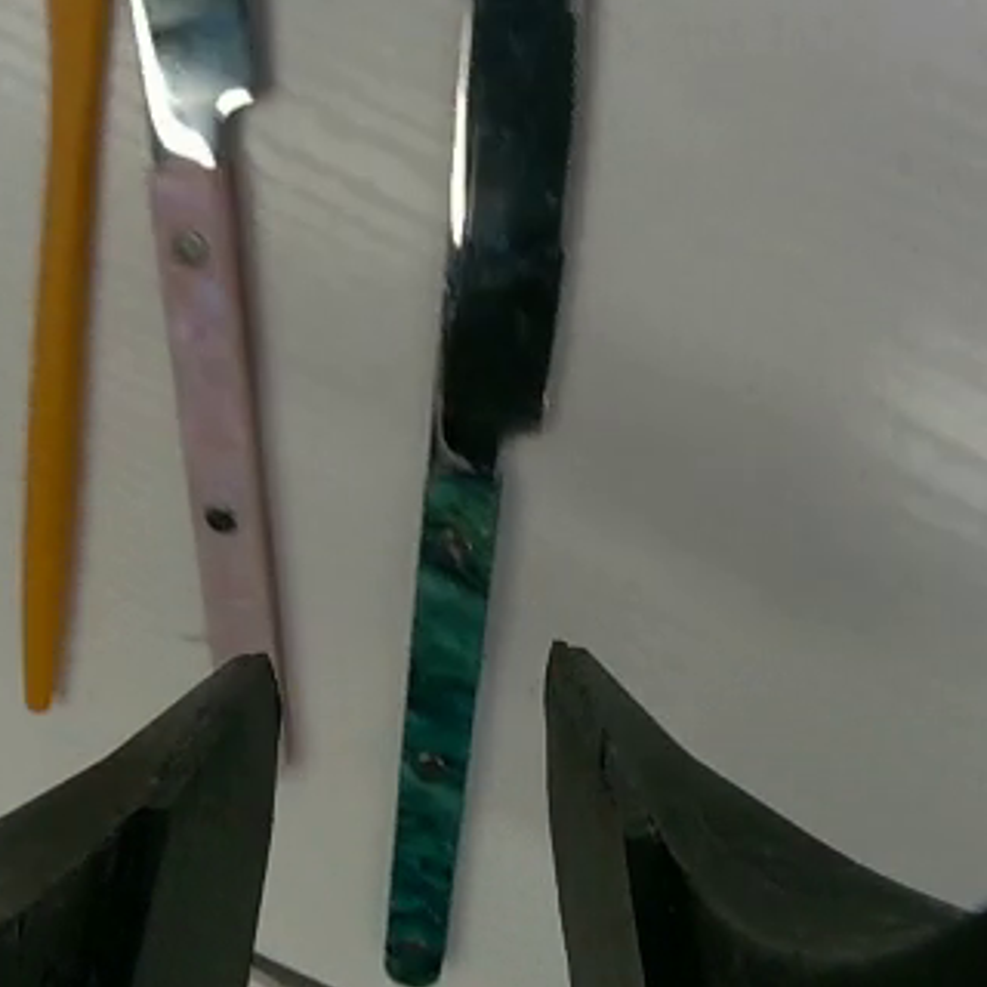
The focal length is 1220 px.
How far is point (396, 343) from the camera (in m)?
0.194
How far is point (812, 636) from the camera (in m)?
0.203
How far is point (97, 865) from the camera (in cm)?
8.2
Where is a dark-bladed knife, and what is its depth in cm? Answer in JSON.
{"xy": [525, 13], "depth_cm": 16.6}
